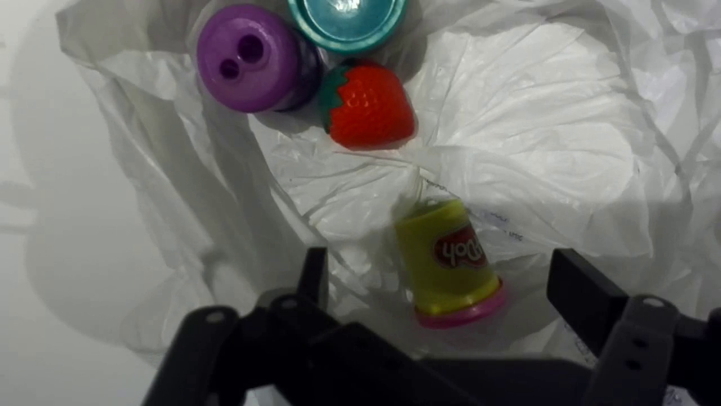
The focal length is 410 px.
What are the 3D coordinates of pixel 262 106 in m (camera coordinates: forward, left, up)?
(0.178, 0.043, 0.043)

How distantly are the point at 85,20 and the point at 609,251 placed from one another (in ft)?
0.875

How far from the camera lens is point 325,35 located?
0.171 m

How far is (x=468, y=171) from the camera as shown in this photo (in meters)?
0.228

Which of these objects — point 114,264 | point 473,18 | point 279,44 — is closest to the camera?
point 279,44

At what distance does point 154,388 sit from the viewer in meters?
0.084

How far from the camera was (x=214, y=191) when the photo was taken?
6.94 inches

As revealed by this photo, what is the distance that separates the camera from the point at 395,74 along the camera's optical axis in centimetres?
22.0

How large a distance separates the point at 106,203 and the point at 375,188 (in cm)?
17.6

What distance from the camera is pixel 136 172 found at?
15.3 cm

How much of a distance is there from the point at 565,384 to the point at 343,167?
0.164 m

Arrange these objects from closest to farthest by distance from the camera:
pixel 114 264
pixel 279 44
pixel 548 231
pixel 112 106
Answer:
pixel 112 106 → pixel 279 44 → pixel 548 231 → pixel 114 264

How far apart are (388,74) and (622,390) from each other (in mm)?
159

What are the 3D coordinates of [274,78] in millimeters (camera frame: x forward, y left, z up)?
(174, 37, 53)

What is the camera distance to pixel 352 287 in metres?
0.243

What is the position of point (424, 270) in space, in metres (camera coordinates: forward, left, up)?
(0.221, -0.034, -0.035)

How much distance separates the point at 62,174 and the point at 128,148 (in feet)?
0.520

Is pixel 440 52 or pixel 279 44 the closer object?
pixel 279 44

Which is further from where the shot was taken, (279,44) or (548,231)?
(548,231)

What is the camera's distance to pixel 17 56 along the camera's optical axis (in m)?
0.250

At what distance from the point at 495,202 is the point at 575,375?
14.8cm

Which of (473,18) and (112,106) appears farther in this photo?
(473,18)

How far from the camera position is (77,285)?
0.287m
